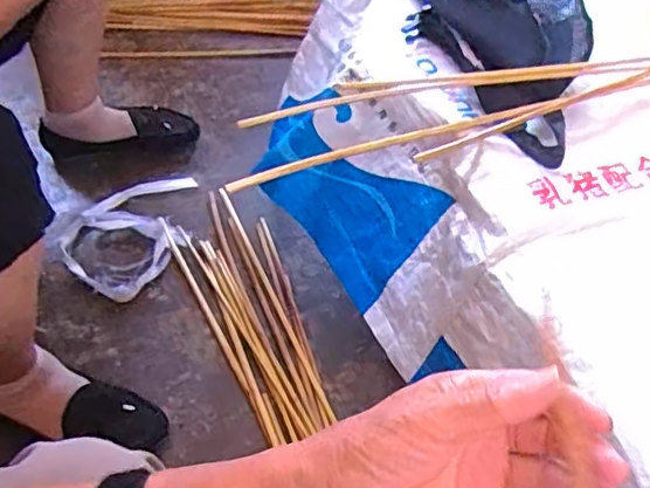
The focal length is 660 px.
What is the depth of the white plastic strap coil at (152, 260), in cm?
102.3
